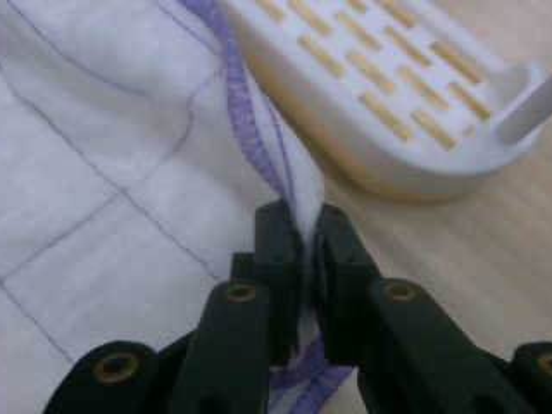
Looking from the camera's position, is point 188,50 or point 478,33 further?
point 478,33

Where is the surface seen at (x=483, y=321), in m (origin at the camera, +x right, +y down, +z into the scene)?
(0.065, 0.036, 0.119)

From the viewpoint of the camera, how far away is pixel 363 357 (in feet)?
0.238

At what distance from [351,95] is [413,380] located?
0.085 meters

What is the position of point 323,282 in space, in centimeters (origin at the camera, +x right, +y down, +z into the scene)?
(1.0, 1.6, 8.0)

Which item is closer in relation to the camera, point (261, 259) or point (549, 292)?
point (261, 259)

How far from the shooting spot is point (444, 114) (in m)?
0.128

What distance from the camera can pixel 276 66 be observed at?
123 mm

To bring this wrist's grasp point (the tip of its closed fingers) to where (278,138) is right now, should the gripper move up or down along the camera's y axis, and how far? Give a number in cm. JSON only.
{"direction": "up", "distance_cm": 2.3}

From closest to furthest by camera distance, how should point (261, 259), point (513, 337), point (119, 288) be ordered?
point (261, 259)
point (119, 288)
point (513, 337)

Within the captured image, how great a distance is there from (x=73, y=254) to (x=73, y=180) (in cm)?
2.2

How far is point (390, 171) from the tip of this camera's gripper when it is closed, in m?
0.034

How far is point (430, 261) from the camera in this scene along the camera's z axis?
0.124 metres

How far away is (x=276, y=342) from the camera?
0.072 meters

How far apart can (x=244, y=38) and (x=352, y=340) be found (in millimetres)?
102

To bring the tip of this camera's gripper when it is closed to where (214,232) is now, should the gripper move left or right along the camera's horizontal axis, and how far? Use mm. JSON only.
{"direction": "left", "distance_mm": 21}

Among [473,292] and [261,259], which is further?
[473,292]

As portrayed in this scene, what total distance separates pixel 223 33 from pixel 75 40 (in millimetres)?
42

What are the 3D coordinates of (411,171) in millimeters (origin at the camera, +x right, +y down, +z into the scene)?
(39, -10, 109)

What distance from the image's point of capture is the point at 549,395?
51 mm

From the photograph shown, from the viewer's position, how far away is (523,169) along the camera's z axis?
0.449 feet

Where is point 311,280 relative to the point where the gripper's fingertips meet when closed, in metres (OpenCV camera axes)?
(0.004, 0.010, -0.026)

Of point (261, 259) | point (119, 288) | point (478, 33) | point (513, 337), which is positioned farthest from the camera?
point (478, 33)

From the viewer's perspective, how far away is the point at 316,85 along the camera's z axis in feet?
0.377

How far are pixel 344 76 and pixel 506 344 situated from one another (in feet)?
0.328

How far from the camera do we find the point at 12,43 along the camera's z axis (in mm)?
116

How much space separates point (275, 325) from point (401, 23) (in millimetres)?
122
